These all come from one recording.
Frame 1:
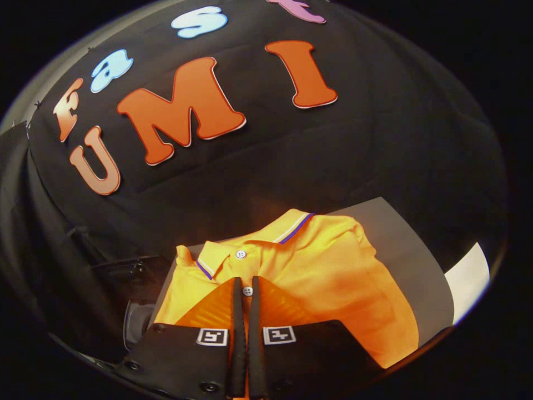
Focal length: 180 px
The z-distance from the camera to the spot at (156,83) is 0.371 m.
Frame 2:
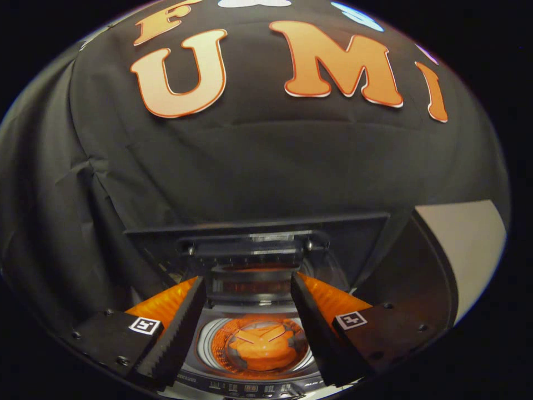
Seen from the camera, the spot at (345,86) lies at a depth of 0.340 m.
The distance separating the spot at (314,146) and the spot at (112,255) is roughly 0.892 m.
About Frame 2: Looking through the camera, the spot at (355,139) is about 0.443 m away.
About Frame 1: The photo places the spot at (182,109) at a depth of 0.445 m.
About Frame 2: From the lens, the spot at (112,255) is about 0.505 m away.
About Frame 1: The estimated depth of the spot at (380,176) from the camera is 0.649 m.
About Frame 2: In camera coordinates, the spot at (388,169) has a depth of 0.491 m.
